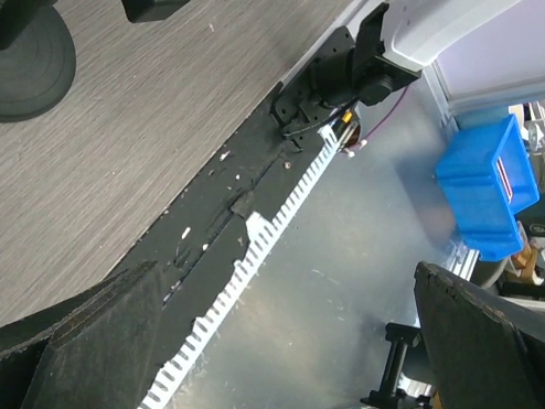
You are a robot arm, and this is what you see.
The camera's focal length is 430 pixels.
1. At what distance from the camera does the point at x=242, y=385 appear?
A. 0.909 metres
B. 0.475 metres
B
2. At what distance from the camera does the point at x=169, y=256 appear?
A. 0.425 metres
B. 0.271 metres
A
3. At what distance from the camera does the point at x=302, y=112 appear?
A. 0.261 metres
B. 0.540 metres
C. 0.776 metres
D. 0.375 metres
B
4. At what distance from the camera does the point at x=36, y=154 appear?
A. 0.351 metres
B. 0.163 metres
A
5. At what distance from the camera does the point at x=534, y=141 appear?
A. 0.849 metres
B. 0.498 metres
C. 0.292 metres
A
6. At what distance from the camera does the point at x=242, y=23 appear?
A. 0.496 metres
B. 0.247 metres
A
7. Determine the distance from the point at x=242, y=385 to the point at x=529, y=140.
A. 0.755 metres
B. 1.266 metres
A
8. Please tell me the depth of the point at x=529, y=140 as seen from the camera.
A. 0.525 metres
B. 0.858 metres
B
